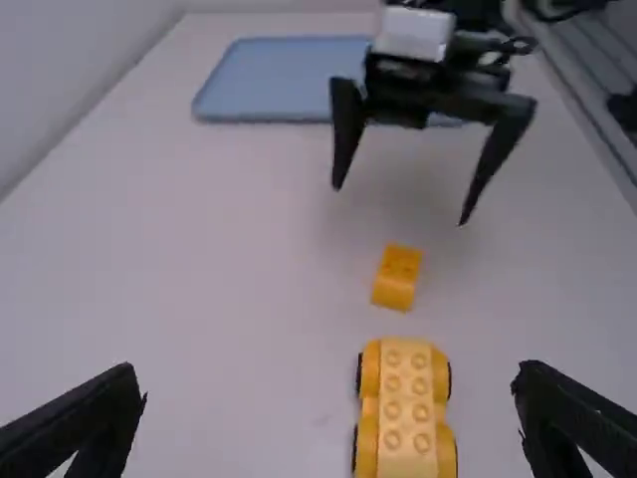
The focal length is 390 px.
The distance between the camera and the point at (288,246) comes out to 0.36 m.
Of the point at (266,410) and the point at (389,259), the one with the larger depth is the point at (389,259).
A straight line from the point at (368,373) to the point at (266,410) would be 0.08 m long.
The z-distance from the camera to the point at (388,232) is 0.37 m.
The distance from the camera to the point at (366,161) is 0.45 m.
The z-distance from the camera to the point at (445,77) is 0.26 m.
